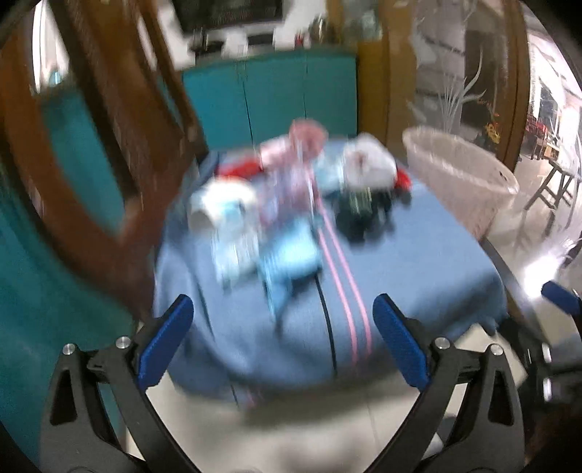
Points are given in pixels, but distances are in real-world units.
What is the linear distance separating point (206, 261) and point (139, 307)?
0.354 feet

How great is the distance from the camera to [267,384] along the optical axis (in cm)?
18.4

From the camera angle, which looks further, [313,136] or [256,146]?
[256,146]

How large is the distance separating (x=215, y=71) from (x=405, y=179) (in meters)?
1.513

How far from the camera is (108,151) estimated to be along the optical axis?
163mm

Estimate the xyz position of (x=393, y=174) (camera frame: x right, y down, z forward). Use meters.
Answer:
(0.116, -0.062, 0.206)

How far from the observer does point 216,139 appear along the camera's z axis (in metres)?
1.531

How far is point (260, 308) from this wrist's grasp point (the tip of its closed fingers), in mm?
79

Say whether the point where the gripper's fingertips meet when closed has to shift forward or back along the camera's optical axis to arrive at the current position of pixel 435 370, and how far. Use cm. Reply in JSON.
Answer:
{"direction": "back", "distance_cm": 8.0}

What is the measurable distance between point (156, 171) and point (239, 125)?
145.4cm

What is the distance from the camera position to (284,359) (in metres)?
0.178

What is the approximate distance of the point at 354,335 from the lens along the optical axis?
0.175m

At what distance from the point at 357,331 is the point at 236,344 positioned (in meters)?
0.107

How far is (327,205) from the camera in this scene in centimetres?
30.9

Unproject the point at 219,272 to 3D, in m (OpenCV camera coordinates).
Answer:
(-0.065, 0.040, 0.222)

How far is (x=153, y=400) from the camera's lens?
415 mm

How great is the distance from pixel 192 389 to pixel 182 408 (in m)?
0.405

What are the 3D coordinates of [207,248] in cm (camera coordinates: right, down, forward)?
(-9.4, 1.8, 27.1)

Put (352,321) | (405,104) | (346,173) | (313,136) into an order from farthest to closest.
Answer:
(405,104) > (313,136) > (346,173) > (352,321)

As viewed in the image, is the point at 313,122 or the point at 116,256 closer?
the point at 116,256

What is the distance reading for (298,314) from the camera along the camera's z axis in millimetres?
189

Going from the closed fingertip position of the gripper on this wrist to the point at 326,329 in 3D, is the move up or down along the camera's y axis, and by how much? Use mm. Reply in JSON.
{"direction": "down", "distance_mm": 48}

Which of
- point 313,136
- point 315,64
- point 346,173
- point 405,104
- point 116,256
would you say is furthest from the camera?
point 315,64

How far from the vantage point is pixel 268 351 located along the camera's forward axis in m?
0.177

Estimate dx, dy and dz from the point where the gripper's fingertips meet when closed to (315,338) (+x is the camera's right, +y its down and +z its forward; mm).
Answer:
(29, 56, 46)

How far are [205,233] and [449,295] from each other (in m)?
0.304

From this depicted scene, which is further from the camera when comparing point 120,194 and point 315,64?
point 315,64
